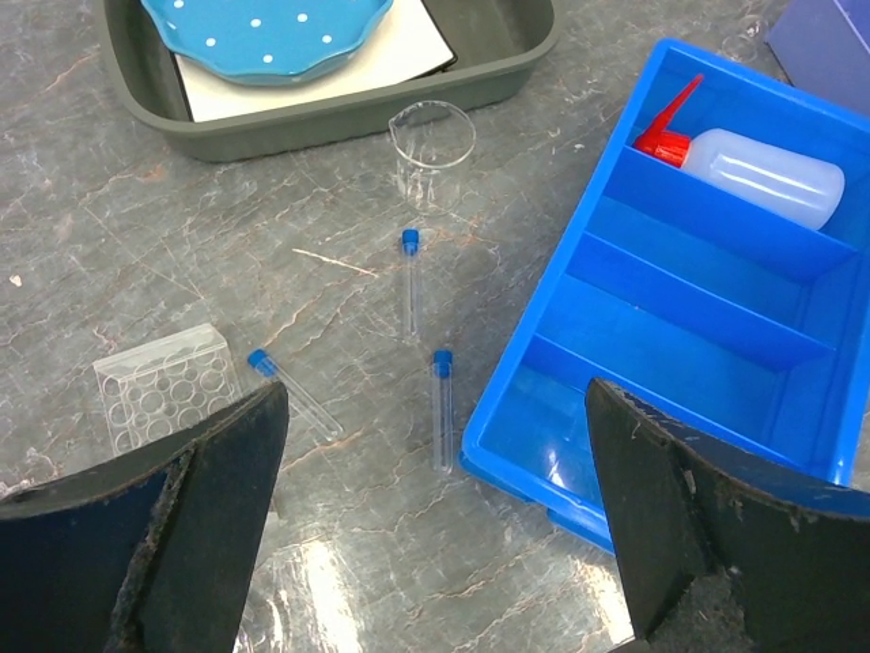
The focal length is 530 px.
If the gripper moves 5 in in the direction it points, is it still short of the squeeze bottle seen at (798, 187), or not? yes
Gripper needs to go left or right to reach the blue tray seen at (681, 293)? right
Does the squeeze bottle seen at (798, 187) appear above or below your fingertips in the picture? above
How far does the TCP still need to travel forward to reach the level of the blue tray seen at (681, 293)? 6.5 in
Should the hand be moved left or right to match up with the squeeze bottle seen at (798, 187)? right
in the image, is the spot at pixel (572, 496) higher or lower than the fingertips lower
